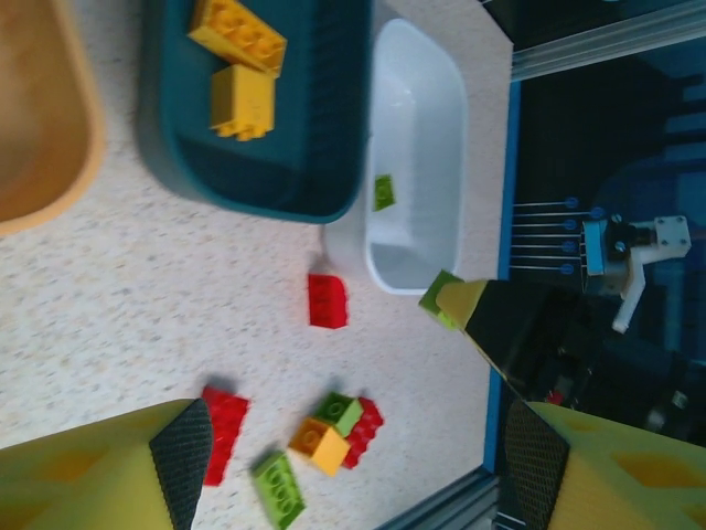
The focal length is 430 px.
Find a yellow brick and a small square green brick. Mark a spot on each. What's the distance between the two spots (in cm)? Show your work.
Yellow brick: at (317, 441), depth ~ 37.1 cm
Small square green brick: at (383, 181), depth ~ 43.0 cm
Difference in the image plane ~ 24.4 cm
Depth difference = 43.0 - 37.1 = 5.9 cm
Distance = sqrt(difference in the image plane**2 + depth difference**2) = sqrt(24.4**2 + 5.9**2) = 25.1 cm
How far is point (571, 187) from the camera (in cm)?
70.8
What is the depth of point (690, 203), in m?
0.60
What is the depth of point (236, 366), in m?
0.34
